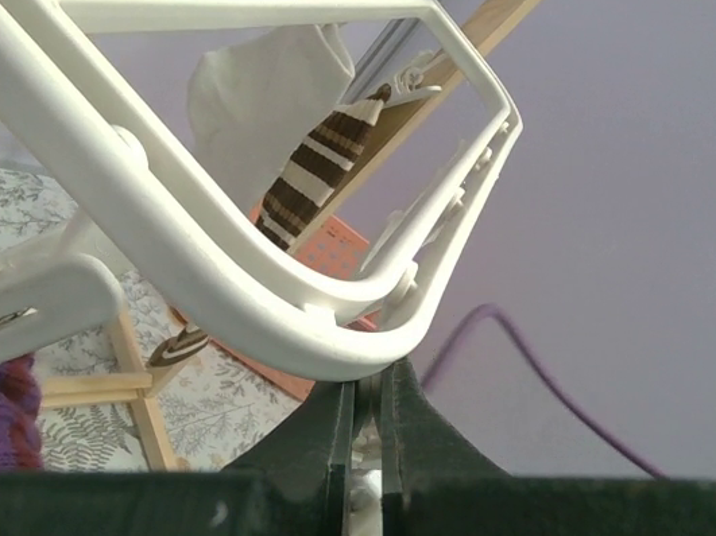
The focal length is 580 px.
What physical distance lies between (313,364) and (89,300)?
0.198 ft

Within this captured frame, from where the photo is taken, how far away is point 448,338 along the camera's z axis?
85.7 centimetres

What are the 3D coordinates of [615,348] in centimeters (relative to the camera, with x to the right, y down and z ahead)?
(33.1, 10.3, 72.6)

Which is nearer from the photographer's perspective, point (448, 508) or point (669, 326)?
point (448, 508)

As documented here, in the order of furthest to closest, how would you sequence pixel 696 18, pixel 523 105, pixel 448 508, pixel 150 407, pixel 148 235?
pixel 523 105, pixel 696 18, pixel 150 407, pixel 148 235, pixel 448 508

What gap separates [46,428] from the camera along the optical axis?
519mm

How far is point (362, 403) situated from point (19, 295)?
8.4cm

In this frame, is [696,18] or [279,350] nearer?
[279,350]

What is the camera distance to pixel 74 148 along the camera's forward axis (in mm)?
93

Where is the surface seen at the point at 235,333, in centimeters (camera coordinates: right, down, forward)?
(-2.2, 1.2, 10.3)

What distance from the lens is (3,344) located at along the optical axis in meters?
0.140

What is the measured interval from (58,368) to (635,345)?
2.160 feet

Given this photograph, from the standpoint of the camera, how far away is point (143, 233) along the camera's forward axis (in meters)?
0.097

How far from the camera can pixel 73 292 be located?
0.135m

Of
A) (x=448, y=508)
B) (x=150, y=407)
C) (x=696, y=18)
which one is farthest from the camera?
(x=696, y=18)

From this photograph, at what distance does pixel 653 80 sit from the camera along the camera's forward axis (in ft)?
2.332

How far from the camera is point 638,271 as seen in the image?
714mm

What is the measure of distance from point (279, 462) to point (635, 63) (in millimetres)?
792

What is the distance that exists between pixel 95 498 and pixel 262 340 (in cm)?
7.1

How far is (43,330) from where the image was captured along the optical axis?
13.8 cm

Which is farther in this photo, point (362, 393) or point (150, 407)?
point (150, 407)

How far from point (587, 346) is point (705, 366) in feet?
0.457

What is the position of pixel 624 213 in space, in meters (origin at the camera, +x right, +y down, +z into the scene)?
(0.341, -0.070, 0.726)
